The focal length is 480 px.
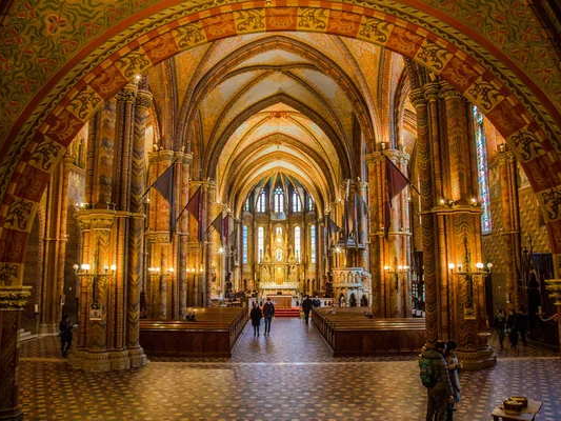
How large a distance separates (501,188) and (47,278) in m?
19.4

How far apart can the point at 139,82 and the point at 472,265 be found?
33.5 ft

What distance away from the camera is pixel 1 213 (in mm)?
6349

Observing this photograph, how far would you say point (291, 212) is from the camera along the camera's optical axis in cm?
5482

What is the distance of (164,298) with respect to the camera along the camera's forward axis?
1880 cm

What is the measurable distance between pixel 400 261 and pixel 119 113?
38.9 feet

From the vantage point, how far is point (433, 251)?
11.9m

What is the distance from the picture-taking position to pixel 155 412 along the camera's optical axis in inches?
315

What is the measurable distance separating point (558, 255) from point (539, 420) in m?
2.76

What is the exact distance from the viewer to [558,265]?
671 cm

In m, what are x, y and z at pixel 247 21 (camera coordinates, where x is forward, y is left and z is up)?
(8.19, 0.56, 3.23)

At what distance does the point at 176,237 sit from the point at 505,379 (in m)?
14.0

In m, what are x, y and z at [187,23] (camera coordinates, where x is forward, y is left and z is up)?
(7.78, 1.51, 3.04)

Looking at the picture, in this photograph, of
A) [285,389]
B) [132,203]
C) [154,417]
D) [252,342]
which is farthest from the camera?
[252,342]

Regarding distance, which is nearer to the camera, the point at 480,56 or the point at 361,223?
the point at 480,56

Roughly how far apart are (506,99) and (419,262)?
25712 mm

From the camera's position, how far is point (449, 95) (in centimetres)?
1218

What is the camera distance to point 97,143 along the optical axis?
12.8 meters

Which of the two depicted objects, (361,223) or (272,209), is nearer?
(361,223)

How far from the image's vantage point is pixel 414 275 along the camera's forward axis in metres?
30.6

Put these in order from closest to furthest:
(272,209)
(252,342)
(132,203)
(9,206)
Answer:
(9,206) < (132,203) < (252,342) < (272,209)

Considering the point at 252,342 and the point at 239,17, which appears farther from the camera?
the point at 252,342

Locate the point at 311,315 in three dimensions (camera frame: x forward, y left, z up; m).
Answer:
(28.64, -1.81, -6.23)
